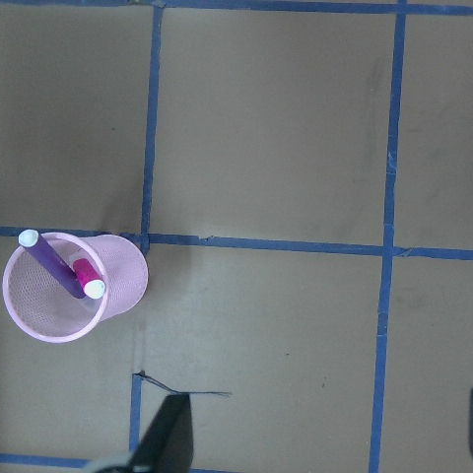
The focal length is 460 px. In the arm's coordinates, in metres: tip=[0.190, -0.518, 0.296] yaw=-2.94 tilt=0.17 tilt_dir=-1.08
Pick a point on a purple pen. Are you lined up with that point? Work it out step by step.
Purple pen: pixel (30, 238)
Going straight down, the gripper lands at: (321, 307)
Gap right in the picture ≈ -0.199 m
Gap up in the picture ≈ 0.067 m
Picture right, in the arm's axes = (cos(yaw), sin(yaw)) = (cos(-2.94), sin(-2.94)) = (-0.980, -0.200)
Picture up, in the arm's axes = (-sin(yaw), cos(yaw)) = (0.200, -0.980)
Move = gap right × picture right + gap up × picture up = -0.199 × (-0.980, -0.200) + 0.067 × (0.200, -0.980) = (0.208, -0.026) m
Target = tip + move = (0.190, -0.518) + (0.208, -0.026) = (0.398, -0.544) m
Length of the move = √(0.208² + (-0.026)²) = 0.210 m
Lined up (within 0.02 m)? 0.210 ≥ 0.02, so no
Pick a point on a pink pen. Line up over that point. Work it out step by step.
Pink pen: pixel (93, 286)
Going straight down, the gripper lands at: (321, 307)
Gap right in the picture ≈ -0.178 m
Gap up in the picture ≈ 0.031 m
Picture right, in the arm's axes = (cos(yaw), sin(yaw)) = (cos(-2.94), sin(-2.94)) = (-0.980, -0.200)
Picture up, in the arm's axes = (-sin(yaw), cos(yaw)) = (0.200, -0.980)
Move = gap right × picture right + gap up × picture up = -0.178 × (-0.980, -0.200) + 0.031 × (0.200, -0.980) = (0.181, 0.005) m
Target = tip + move = (0.190, -0.518) + (0.181, 0.005) = (0.371, -0.513) m
Length of the move = √(0.181² + 0.005²) = 0.181 m
Lined up before the move (within 0.02 m)? 0.181 ≥ 0.02, so no
